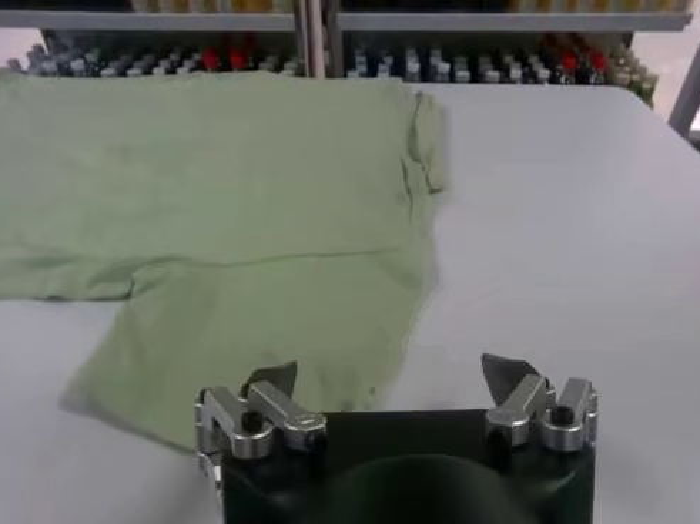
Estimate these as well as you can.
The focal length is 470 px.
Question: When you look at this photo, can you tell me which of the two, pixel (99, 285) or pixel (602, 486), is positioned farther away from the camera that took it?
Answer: pixel (99, 285)

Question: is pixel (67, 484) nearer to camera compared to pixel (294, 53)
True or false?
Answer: True.

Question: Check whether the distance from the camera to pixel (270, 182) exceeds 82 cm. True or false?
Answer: False.

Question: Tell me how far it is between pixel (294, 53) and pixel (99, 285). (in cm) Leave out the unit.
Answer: 127.5

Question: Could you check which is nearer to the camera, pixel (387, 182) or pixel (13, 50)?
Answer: pixel (387, 182)

